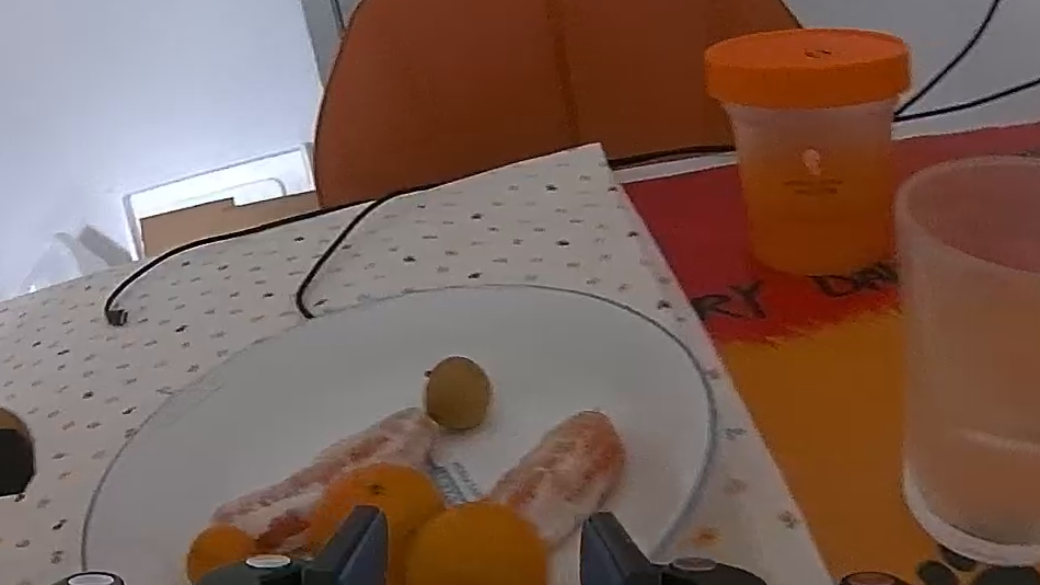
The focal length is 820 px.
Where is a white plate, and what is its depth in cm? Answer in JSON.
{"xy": [556, 352], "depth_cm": 30.9}
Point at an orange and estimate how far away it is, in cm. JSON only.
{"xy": [477, 564], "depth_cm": 20.1}
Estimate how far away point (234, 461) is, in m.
0.302
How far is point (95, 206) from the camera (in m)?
1.780
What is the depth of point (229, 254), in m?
0.566
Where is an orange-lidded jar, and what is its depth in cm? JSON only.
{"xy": [806, 100], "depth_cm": 33.0}
